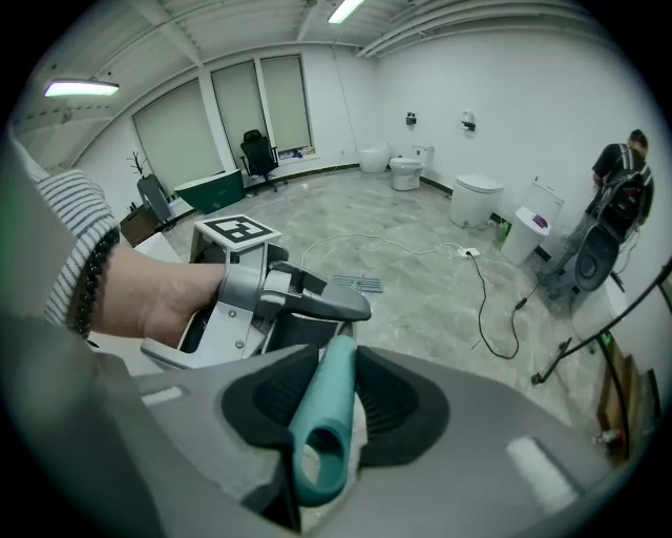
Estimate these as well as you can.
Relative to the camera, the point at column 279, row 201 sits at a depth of 2214 mm.
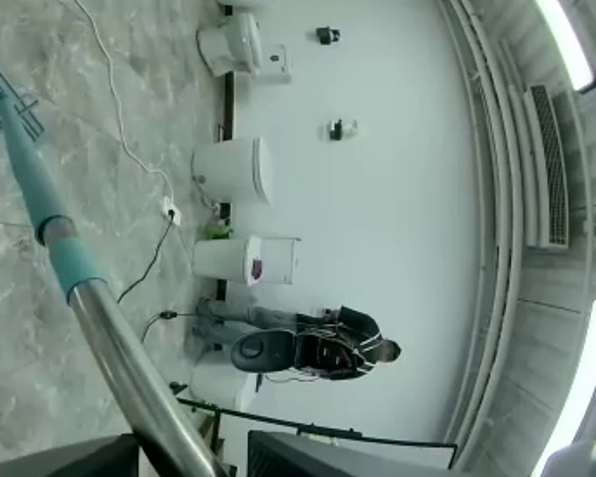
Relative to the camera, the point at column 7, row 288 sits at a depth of 377 mm.
